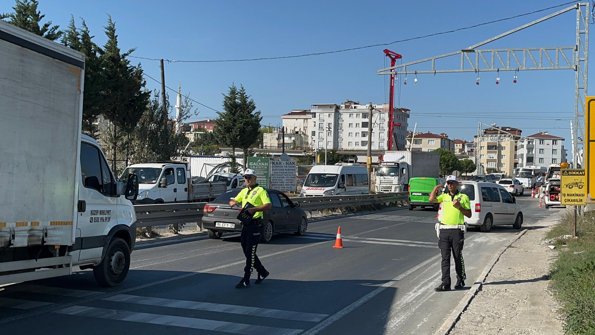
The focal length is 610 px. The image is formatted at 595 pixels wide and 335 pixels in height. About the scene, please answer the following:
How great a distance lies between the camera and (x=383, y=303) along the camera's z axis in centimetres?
898

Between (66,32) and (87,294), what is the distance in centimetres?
2244

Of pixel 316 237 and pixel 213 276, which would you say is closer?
pixel 213 276

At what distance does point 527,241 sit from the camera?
18172 millimetres

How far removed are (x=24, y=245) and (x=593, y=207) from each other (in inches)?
1041

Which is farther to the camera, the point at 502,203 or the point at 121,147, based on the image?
the point at 121,147

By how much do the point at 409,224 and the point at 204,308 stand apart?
16749mm

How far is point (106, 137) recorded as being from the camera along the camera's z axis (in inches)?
1260

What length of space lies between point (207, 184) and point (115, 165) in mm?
4501

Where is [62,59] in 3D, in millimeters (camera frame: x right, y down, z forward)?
(-2995, -1373, 7884)

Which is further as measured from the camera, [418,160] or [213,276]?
[418,160]

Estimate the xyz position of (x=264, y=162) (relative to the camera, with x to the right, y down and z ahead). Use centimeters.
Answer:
(-146, -22, 2705)

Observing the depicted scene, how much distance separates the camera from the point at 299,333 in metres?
7.07

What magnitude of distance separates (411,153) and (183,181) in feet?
62.5

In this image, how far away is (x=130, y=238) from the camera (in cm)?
1003

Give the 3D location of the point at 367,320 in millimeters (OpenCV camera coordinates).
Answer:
(904, 1978, 7857)

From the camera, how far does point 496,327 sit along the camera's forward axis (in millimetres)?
7450

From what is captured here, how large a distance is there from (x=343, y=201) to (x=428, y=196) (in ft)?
19.4

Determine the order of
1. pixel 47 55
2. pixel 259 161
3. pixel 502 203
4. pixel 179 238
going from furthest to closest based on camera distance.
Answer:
1. pixel 259 161
2. pixel 502 203
3. pixel 179 238
4. pixel 47 55

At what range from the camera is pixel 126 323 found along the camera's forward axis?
737 centimetres

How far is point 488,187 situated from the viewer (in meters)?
21.9

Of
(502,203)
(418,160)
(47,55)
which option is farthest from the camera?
(418,160)

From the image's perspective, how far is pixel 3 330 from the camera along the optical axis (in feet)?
22.6
